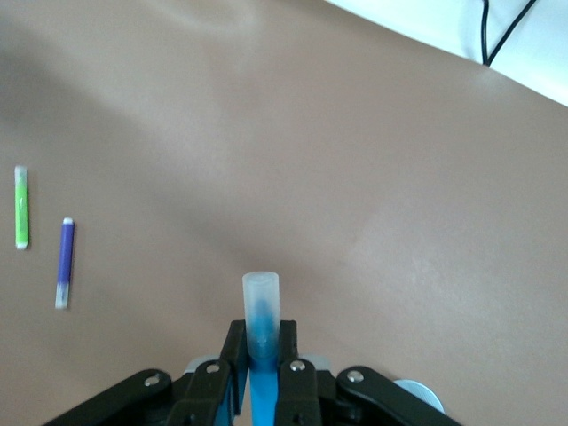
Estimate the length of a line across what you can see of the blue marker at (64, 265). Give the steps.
Physical span ≈ 13.6 cm
Endpoints: (61, 308), (69, 218)
Apparent span = √((69 − 61)² + (308 − 218)²) = 90 px
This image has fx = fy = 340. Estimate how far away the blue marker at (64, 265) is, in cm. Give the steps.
Depth = focal length × physical span ÷ apparent span = 340 × 13.6 ÷ 90 = 51.4 cm
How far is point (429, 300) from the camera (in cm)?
42.3
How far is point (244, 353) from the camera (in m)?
0.14
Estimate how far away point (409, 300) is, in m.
0.43
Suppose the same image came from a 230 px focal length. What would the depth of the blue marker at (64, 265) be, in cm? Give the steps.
Depth = focal length × physical span ÷ apparent span = 230 × 13.6 ÷ 90 = 34.8 cm
